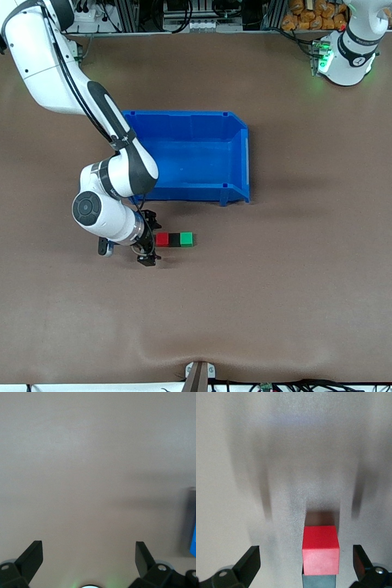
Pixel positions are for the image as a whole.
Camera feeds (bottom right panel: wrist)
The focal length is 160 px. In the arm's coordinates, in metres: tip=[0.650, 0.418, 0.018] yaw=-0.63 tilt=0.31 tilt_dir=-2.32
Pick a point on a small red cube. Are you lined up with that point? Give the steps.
Small red cube: at (320, 554)
Spot straight below the gripper: (306, 548)
Error right in the image ≈ 0.015 m
Error up in the image ≈ 0.011 m (measured in the arm's xy plane; from this camera angle, the point appears below the landing spot)
Image right, in the arm's axes = (cos(yaw), sin(yaw)) = (cos(-0.63), sin(-0.63)) = (0.808, -0.589)
Image up, in the arm's axes = (-sin(yaw), cos(yaw)) = (0.589, 0.808)
Move = error right × image right + error up × image up = 0.015 × (0.808, -0.589) + 0.011 × (0.589, 0.808) = (0.019, 0.000) m
New position = tip + move = (0.650, 0.418) + (0.019, 0.000) = (0.669, 0.418) m
Length of the move = √(0.019² + 0.000²) = 0.019 m
Lined up (within 0.02 m)? 0.019 < 0.02, so yes
